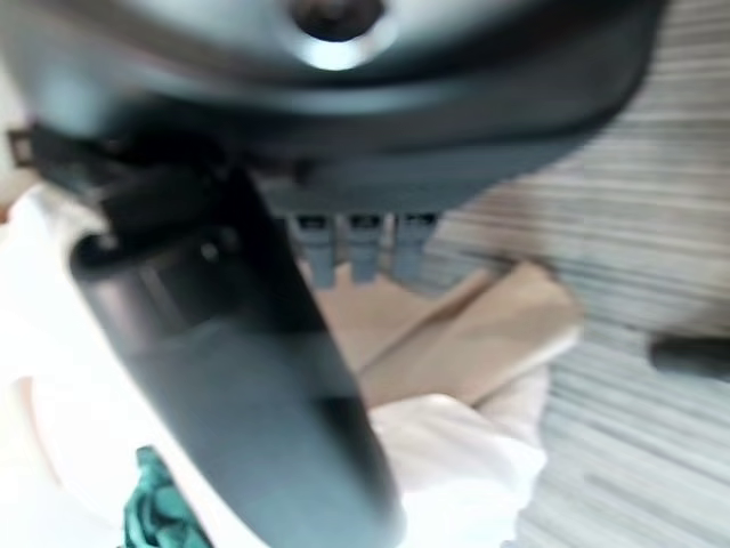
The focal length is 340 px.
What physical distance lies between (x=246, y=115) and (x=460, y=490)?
0.35 meters

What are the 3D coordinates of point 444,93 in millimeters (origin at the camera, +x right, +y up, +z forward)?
(11, 27, 48)

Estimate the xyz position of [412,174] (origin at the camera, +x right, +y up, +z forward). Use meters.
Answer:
(0.009, 0.020, 0.063)

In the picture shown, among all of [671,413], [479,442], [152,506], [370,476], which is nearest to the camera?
[370,476]

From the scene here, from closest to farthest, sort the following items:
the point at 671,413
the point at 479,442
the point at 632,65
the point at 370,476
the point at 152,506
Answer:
1. the point at 632,65
2. the point at 370,476
3. the point at 479,442
4. the point at 152,506
5. the point at 671,413

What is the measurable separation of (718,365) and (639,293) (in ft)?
0.48

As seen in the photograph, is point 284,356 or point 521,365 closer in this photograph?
point 284,356

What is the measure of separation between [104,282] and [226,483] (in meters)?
0.05

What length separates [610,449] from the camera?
0.71 metres

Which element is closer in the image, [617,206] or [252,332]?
[252,332]

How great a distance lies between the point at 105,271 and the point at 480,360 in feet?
1.39

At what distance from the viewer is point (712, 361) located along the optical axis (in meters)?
0.51

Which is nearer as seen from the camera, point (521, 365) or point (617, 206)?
point (521, 365)

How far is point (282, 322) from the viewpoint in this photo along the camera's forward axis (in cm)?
6.5

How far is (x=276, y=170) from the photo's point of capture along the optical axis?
0.06 metres

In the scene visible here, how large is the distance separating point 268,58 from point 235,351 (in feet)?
0.15

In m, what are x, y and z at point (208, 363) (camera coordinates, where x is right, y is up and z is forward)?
(-0.028, -0.014, 0.061)

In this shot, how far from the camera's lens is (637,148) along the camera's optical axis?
537mm

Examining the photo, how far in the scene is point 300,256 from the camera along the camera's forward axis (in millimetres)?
147

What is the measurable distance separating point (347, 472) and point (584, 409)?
32.35 inches

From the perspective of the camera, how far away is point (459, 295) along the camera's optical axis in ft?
1.85

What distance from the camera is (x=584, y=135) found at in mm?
58

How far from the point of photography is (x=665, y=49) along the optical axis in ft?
1.56
